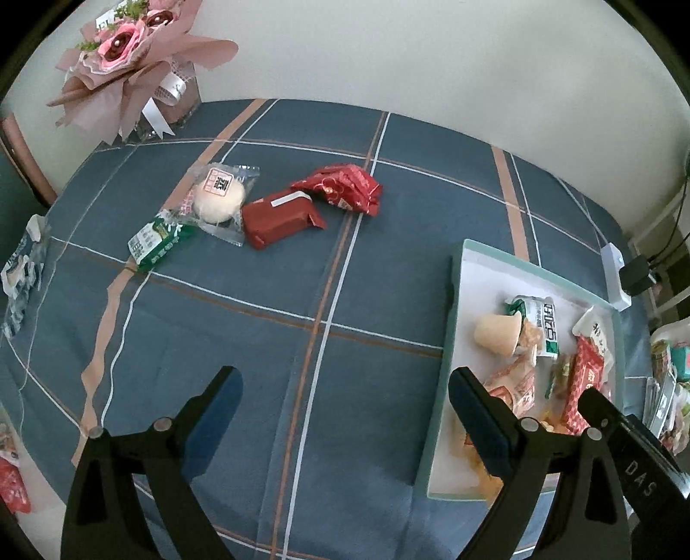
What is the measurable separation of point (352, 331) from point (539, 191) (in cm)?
40.3

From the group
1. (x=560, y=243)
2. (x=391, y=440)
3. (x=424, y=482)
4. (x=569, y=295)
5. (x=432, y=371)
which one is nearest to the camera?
(x=424, y=482)

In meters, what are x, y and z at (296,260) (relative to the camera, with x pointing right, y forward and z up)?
(-0.044, 0.247, 0.033)

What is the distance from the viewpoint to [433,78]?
301 mm

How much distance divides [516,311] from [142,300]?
0.377 metres

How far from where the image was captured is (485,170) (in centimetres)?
33.5

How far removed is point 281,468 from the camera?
17.2 centimetres

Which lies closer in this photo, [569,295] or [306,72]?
[569,295]

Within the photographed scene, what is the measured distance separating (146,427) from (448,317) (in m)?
0.294

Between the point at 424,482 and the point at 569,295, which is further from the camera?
the point at 569,295

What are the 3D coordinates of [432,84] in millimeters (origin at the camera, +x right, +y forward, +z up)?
(145, 311, 343)

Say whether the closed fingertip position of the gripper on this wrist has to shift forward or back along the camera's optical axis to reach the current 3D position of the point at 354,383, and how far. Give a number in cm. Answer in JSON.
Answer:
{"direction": "forward", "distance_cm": 7.6}

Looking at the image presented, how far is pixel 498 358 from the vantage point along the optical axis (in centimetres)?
21.7

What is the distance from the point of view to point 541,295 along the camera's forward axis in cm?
25.0

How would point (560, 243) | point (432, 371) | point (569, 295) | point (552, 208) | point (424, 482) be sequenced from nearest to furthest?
point (424, 482), point (432, 371), point (569, 295), point (560, 243), point (552, 208)

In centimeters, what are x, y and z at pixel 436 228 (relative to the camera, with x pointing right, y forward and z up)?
(10.3, 27.6, 7.5)

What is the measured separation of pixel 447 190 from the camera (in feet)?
0.996

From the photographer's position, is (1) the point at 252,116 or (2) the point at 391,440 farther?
(1) the point at 252,116

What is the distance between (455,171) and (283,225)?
0.835 feet

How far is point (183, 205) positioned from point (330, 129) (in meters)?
0.246

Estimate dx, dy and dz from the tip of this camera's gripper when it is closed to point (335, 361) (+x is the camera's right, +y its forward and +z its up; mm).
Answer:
(-6, 82, -19)

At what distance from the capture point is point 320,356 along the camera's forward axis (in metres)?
0.213

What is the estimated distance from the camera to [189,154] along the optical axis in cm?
30.8

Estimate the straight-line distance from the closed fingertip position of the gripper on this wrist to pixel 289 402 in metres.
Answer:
0.092

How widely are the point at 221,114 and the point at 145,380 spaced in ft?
1.440

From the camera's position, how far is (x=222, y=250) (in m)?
0.245

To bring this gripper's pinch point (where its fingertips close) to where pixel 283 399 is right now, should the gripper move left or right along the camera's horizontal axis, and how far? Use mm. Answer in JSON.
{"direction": "left", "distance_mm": 47}
